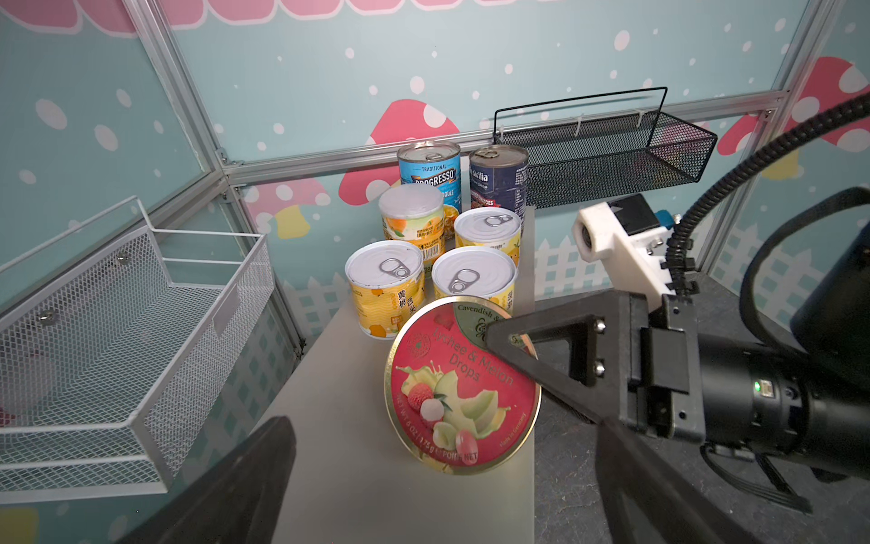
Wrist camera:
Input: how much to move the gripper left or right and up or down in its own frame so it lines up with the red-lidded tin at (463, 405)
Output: 1.6 cm to the right / 7.4 cm down
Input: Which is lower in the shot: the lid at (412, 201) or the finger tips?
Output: the finger tips
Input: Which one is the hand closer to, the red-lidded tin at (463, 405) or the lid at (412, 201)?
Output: the red-lidded tin
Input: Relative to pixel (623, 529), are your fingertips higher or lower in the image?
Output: higher
